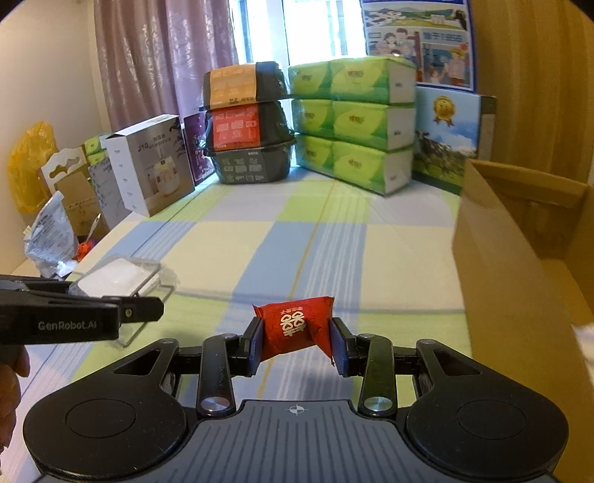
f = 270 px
- camera distance pixel 137,75 minus the red candy packet at 295,325 (inches): 44
- depth reading for the cardboard box at 520,260 (inches): 5
- measured depth of pixel 358,319 (inches): 11
- farther object (pixel 331,305 | pixel 403,379): pixel 403,379
- camera depth of pixel 199,44 (inches): 44
